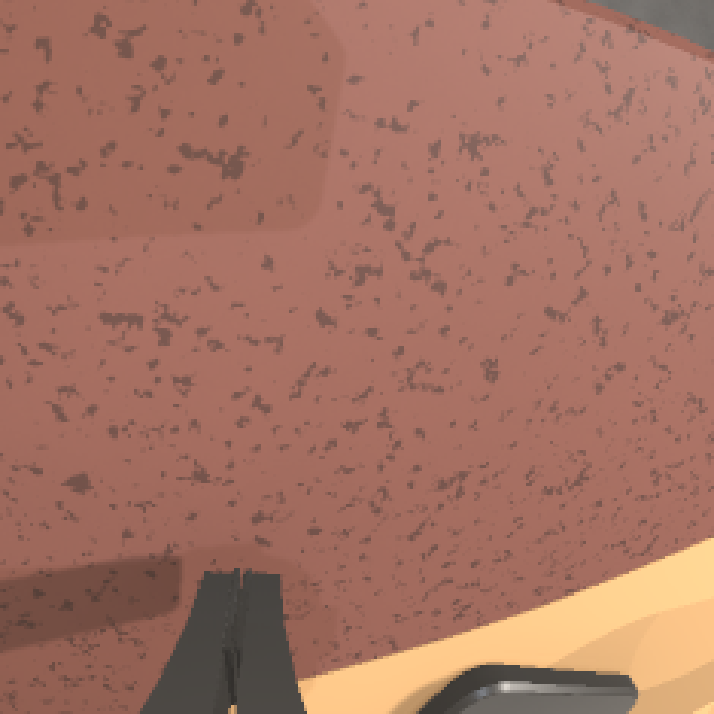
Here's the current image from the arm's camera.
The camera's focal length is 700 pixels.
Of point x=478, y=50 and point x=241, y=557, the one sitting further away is point x=241, y=557.
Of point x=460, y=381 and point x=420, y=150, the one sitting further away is point x=460, y=381.
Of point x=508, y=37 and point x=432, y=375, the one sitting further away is point x=432, y=375.
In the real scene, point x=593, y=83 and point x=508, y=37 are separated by 15 mm, point to point.
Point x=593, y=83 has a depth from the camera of 86 mm.
